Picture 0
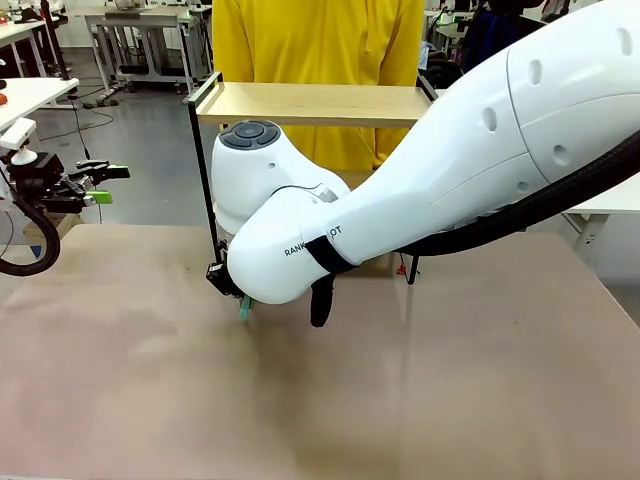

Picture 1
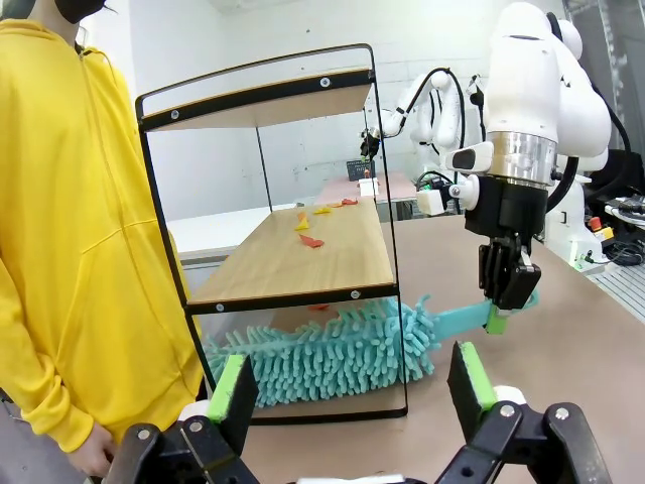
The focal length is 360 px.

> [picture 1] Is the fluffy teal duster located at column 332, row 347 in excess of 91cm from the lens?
No.
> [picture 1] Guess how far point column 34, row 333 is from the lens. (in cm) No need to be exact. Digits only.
33
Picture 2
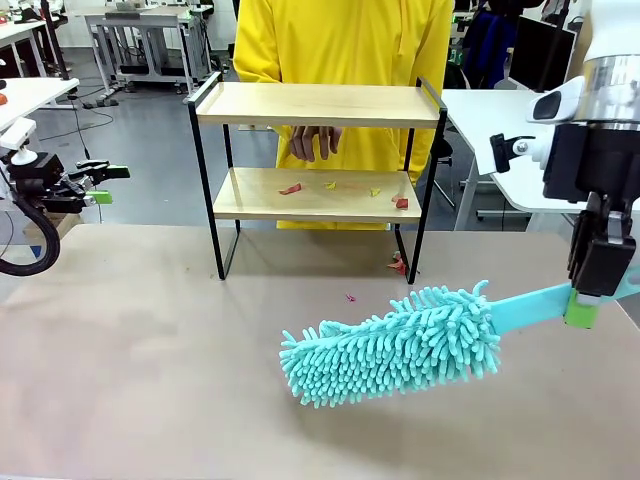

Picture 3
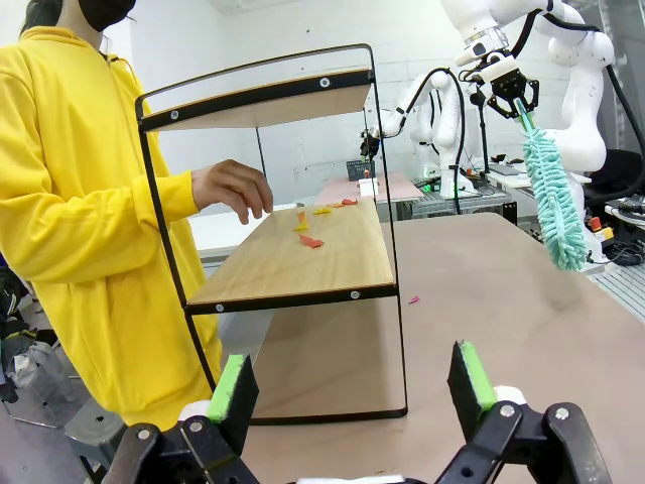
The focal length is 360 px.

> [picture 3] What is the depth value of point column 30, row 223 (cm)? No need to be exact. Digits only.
30
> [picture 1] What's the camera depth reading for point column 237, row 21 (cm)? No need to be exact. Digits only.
298
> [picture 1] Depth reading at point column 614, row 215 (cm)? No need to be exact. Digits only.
101
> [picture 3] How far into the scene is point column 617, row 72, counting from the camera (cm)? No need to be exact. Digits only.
221
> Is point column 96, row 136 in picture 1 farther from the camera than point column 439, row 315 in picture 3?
No.
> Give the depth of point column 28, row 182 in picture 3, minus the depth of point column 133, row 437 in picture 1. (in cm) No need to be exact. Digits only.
21
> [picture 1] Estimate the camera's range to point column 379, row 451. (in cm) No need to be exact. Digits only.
32
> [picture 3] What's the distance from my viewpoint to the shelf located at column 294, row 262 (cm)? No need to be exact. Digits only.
40
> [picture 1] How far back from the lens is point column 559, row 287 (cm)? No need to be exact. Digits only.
55
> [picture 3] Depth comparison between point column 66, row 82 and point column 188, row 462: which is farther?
point column 66, row 82
